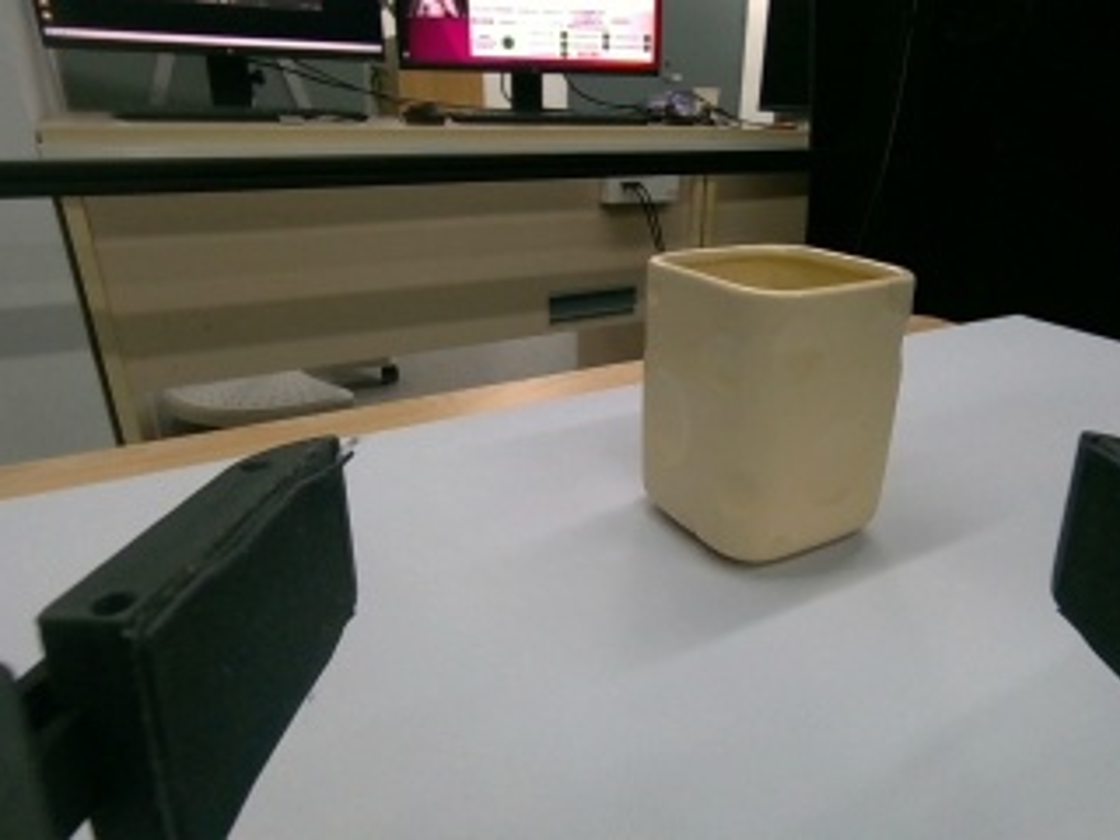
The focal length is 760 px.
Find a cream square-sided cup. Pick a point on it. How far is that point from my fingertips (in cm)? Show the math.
Where the fingertips would meet: at (685, 470), depth ≈ 11.4 cm
Cream square-sided cup: at (775, 404), depth ≈ 26.3 cm
Forward = object depth - fingertip depth = 26.3 - 11.4 = 14.9 cm
Right of the fingertips ≈ 4.4 cm
Down from the fingertips ≈ -1.3 cm
Straight-line distance = sqrt(forward^2 + right^2 + down^2) = sqrt(14.9^2 + 4.4^2 + (-1.3)^2) = 15.6 cm
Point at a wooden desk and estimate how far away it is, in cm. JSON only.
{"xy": [404, 246], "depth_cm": 139.8}
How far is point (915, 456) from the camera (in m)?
0.395
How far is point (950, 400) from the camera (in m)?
0.471
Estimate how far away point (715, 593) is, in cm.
28.2
